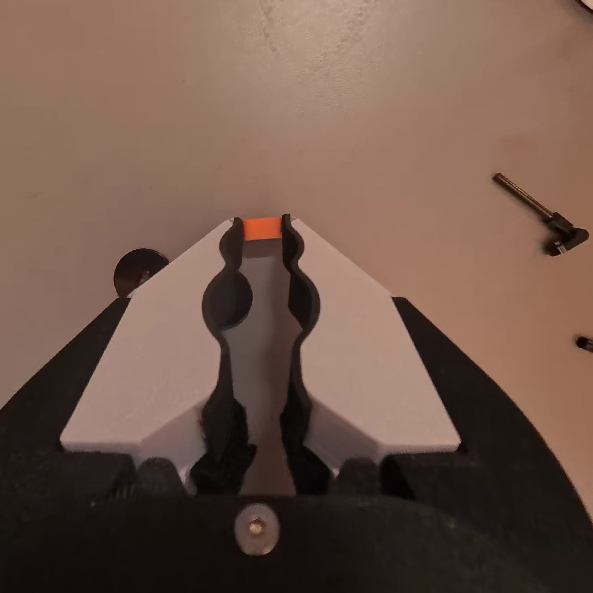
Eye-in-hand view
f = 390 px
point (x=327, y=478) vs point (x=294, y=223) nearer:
point (x=294, y=223)
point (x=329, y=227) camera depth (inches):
6.3
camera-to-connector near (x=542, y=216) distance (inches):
6.5
